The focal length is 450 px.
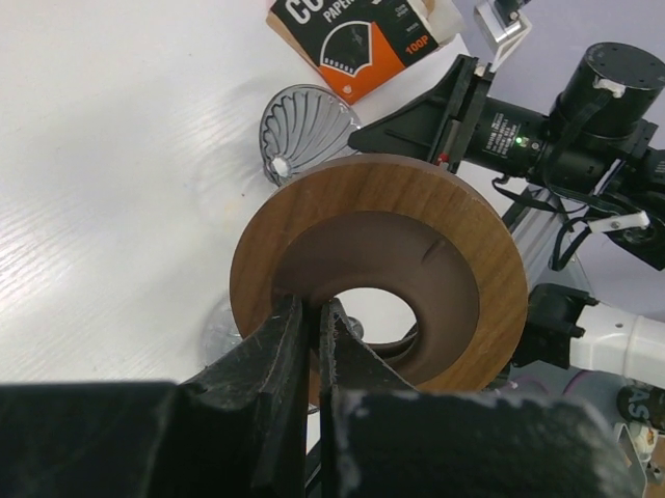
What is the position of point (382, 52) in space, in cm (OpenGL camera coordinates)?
(4.9, 19.3, -44.4)

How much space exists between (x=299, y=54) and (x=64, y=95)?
0.240 m

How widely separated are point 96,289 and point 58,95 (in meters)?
0.157

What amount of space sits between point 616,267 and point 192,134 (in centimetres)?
70.6

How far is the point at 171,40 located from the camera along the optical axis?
411 millimetres

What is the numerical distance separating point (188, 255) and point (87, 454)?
1.269 feet

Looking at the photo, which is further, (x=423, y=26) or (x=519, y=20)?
(x=423, y=26)

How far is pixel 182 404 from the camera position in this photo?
0.036 meters

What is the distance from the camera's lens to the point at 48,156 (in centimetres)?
34.7

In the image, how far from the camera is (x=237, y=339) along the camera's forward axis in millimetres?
421

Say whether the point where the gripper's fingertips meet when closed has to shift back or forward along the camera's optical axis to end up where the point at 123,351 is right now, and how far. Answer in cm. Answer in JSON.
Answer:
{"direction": "forward", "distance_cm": 21.5}

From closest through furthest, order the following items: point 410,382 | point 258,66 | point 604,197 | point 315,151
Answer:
point 410,382, point 604,197, point 315,151, point 258,66

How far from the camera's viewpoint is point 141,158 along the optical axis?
38.6 centimetres

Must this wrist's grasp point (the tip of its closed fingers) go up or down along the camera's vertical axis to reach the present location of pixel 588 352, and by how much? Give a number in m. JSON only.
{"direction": "down", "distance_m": 0.087}

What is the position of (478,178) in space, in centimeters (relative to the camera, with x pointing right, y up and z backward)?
(20.8, 10.0, -64.3)

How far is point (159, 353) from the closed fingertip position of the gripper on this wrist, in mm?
280

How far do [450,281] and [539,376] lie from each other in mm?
645

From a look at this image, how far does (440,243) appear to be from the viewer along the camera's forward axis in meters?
0.136

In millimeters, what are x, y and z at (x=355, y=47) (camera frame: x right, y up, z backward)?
(23, 204, -455)

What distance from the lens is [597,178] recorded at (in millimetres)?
343

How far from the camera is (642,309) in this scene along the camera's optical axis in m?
0.759

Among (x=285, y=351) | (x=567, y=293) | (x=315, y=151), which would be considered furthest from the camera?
(x=567, y=293)

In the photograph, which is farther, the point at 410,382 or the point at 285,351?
the point at 410,382

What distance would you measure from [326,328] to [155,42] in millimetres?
390

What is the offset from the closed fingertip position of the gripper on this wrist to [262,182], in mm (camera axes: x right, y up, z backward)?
(-64, 85, -301)

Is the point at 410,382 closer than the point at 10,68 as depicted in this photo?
Yes

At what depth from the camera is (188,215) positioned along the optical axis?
0.405 m
